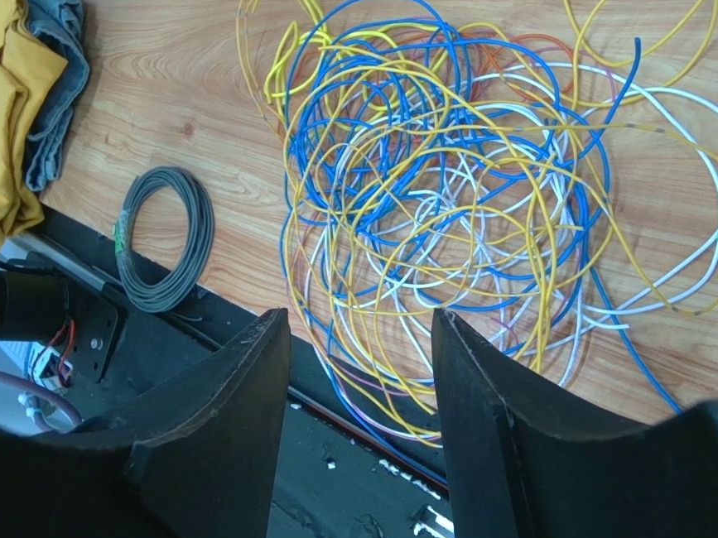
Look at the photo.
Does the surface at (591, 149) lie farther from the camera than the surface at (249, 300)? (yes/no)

No

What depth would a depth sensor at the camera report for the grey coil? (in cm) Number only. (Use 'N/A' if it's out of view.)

45.1

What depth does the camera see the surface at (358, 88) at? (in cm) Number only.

34.6

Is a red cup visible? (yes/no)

No

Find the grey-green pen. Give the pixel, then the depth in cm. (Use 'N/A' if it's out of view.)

N/A

